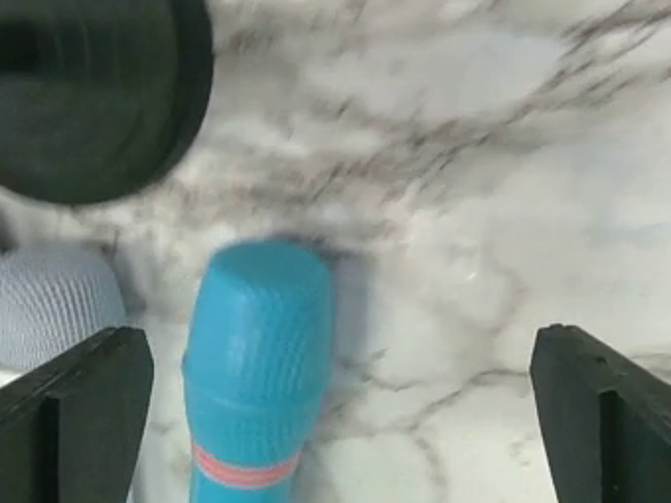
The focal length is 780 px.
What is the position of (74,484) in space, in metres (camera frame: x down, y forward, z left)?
(0.034, 0.113, 0.038)

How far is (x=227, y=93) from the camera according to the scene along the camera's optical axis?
24.6 cm

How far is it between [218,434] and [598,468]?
14.4 cm

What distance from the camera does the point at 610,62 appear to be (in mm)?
205

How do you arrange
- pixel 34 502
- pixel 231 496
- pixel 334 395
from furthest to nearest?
1. pixel 334 395
2. pixel 231 496
3. pixel 34 502

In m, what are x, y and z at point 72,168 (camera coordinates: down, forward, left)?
(-0.027, 0.253, 0.085)

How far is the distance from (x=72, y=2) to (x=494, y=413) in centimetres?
18.2

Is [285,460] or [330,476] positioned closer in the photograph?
[285,460]

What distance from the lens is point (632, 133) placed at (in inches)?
8.19

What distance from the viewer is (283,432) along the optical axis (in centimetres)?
23.2

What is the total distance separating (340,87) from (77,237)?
0.12m

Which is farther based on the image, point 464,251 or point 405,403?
point 405,403

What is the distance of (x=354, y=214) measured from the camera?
0.24 metres

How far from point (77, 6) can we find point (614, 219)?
6.71 inches

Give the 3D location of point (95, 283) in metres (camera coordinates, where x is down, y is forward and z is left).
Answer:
(0.010, 0.252, 0.077)

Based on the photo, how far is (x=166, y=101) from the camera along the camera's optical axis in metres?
0.24

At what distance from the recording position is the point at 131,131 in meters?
0.24

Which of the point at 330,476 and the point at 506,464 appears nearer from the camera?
the point at 506,464

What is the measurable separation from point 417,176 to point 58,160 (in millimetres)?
116

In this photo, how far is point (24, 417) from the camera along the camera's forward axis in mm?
100

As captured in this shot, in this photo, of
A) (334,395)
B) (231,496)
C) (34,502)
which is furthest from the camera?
(334,395)

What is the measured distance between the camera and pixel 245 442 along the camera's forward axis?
0.23 m
